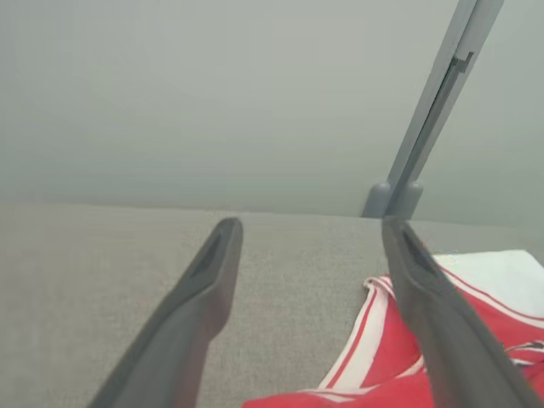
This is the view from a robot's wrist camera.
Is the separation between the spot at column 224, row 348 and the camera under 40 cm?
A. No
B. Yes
B
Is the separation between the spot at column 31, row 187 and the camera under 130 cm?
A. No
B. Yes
B
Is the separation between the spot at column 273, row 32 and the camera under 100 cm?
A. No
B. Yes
B
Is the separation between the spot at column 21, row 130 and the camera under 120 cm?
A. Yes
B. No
A
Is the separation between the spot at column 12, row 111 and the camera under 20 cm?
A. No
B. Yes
A
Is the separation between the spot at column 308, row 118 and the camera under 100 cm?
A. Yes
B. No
A
